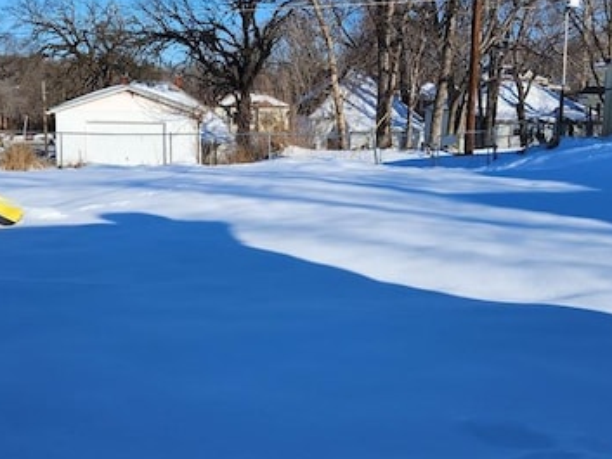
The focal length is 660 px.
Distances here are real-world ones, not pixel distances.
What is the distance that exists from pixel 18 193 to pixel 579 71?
46.8 meters

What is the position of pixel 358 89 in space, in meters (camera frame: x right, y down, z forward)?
(3.32, -9.13, 42.82)

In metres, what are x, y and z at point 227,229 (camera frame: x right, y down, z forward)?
(-0.76, 0.00, 6.30)

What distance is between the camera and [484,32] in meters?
26.4

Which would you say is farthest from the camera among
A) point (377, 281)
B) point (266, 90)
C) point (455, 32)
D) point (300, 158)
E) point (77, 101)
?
point (266, 90)

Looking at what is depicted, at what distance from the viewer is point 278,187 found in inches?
365

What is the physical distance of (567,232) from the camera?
609 cm

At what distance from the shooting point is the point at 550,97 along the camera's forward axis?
54725 millimetres

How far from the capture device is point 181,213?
7.24 m

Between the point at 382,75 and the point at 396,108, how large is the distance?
60.0 feet

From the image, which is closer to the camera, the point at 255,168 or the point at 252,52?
the point at 255,168

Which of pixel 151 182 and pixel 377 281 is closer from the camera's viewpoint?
pixel 377 281

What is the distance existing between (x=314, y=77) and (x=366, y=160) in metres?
17.8

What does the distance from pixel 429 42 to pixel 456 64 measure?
2.60m

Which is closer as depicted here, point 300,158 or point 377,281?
point 377,281

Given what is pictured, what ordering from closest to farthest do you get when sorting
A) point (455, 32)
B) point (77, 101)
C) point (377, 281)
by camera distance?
point (377, 281)
point (455, 32)
point (77, 101)

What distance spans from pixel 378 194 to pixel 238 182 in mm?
2638

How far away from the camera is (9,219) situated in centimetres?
678

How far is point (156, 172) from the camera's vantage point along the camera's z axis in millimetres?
13522

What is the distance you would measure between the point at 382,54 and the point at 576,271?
2359cm

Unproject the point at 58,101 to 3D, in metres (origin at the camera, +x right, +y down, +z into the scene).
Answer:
(-19.52, -10.09, 50.52)

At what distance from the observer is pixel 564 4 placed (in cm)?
2925

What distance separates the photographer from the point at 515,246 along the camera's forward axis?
538 cm
